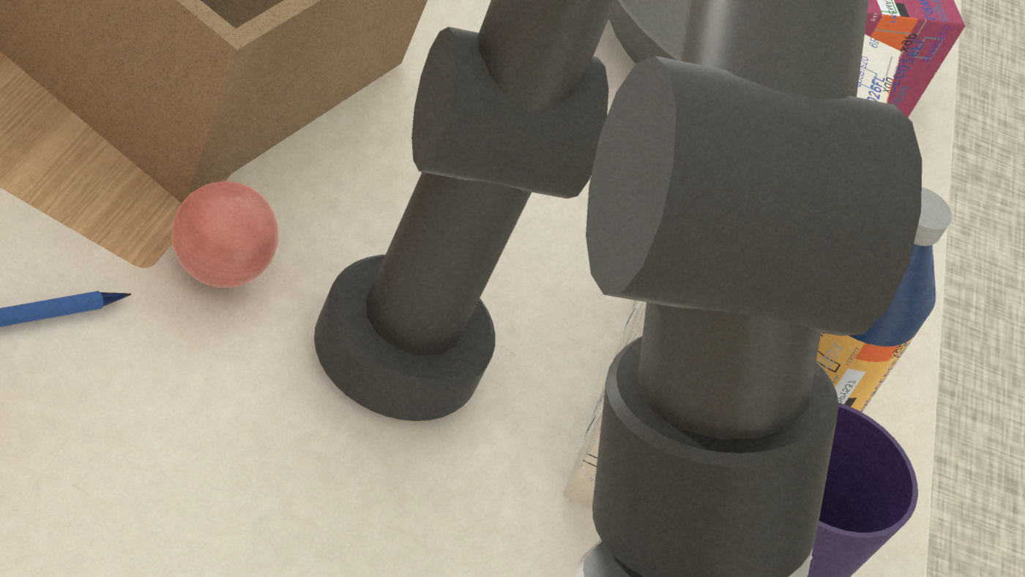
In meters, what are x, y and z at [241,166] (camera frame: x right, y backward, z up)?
(-0.153, -1.407, 0.069)

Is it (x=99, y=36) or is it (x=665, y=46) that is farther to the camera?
(x=665, y=46)

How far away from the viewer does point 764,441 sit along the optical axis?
76.0 cm

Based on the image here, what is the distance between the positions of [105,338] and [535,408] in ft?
0.78

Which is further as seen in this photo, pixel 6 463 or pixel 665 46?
pixel 665 46

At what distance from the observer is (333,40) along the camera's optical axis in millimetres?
1394

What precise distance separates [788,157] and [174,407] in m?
0.63

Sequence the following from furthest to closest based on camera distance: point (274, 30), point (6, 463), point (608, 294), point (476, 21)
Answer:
point (476, 21), point (274, 30), point (6, 463), point (608, 294)

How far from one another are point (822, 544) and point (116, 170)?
442 millimetres

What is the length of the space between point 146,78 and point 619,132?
644 mm

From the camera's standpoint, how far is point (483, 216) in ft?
4.05

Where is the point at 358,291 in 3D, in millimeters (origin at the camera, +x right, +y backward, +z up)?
(-82, -1326, -2)

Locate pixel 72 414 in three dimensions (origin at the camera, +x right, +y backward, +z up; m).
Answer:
(-0.221, -1.254, -0.063)

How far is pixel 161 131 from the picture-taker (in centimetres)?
135.6

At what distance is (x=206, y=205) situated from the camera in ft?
4.29

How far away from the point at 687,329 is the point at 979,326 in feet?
5.99

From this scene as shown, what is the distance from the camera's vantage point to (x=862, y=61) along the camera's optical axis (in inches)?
50.14

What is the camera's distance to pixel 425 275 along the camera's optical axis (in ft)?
4.16

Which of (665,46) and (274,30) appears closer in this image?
(274,30)

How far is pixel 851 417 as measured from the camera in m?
1.28

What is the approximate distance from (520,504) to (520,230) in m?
0.20

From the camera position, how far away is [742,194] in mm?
703

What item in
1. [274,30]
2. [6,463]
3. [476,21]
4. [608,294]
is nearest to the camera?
[608,294]
